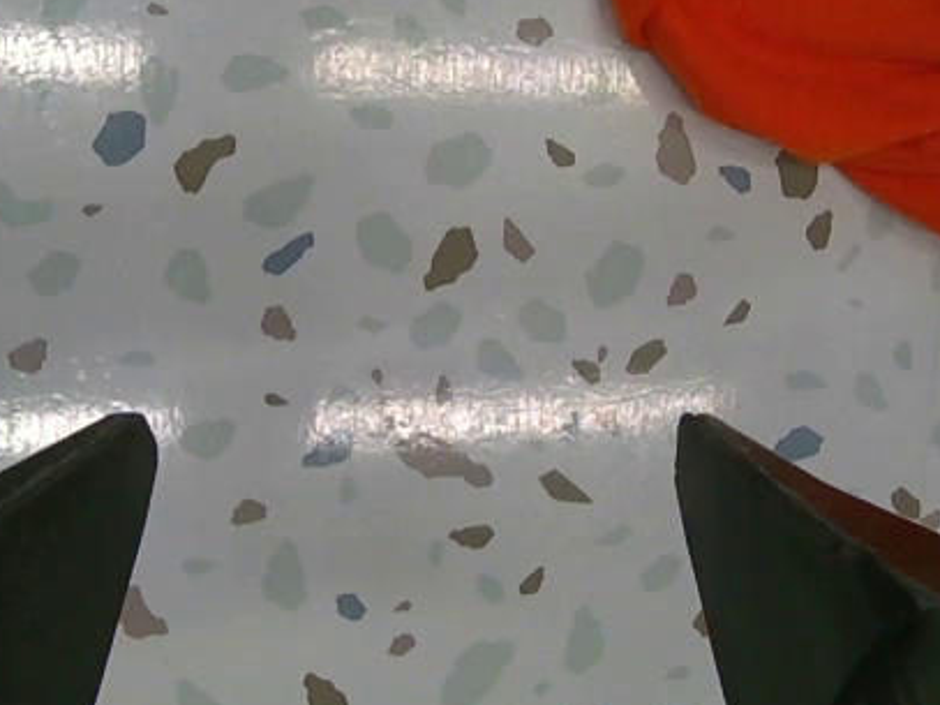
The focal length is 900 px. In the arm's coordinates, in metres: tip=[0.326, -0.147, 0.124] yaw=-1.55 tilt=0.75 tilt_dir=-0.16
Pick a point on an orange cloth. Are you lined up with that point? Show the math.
Orange cloth: pixel (885, 24)
Where the gripper would land if it went straight down: (362, 328)
Gap right in the picture: about 0.141 m
Gap up in the picture: about 0.086 m
Picture right, in the arm's axes = (cos(yaw), sin(yaw)) = (cos(-1.55), sin(-1.55)) = (0.021, -1.000)
Picture up, in the arm's axes = (-sin(yaw), cos(yaw)) = (1.000, 0.021)
Move = gap right * picture right + gap up * picture up = 0.141 * (0.021, -1.000) + 0.086 * (1.000, 0.021) = (0.089, -0.139) m
Goal = tip + move = (0.326, -0.147) + (0.089, -0.139) = (0.415, -0.286) m
Length of the move = sqrt(0.089^2 + (-0.139)^2) = 0.165 m
Lined up (within 0.02 m)? 0.165 >= 0.02, so no
